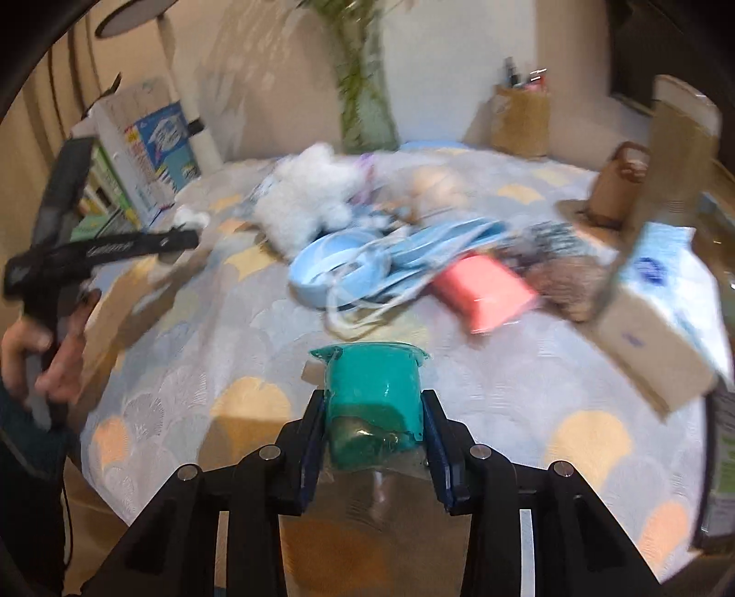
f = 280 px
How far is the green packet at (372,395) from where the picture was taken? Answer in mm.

101 millimeters

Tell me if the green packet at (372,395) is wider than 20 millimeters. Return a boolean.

True

